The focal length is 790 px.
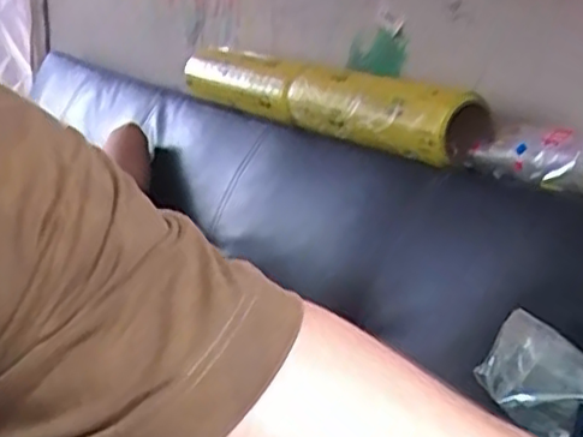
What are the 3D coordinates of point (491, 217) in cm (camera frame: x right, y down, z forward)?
(23.0, -0.1, 90.5)

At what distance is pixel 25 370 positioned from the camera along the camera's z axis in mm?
231

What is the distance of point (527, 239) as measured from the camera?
852 millimetres

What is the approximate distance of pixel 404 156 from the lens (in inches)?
40.65

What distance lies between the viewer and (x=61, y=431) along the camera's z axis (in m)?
0.230

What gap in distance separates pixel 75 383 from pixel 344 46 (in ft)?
3.497

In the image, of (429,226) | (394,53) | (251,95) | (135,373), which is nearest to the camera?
(135,373)

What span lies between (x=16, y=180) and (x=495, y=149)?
2.472 feet

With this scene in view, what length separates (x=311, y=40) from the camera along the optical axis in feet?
4.263

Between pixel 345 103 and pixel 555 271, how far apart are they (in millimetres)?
408

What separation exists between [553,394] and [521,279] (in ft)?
1.465

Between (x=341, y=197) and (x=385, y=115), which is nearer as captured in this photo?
(x=385, y=115)

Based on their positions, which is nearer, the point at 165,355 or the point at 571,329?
the point at 165,355

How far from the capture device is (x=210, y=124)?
57.70 inches

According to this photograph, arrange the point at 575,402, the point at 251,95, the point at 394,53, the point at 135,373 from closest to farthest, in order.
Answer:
the point at 135,373 → the point at 575,402 → the point at 394,53 → the point at 251,95

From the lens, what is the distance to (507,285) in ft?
2.838

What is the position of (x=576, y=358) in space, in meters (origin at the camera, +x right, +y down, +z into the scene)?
(0.157, 0.077, 0.432)

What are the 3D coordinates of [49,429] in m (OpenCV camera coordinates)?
(-0.071, 0.062, 0.231)

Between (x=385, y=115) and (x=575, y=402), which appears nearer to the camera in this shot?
(x=575, y=402)

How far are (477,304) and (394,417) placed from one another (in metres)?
0.706

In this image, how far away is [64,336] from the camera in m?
0.230

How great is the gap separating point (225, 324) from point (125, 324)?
2.9 centimetres

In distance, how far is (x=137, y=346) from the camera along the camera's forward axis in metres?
0.224
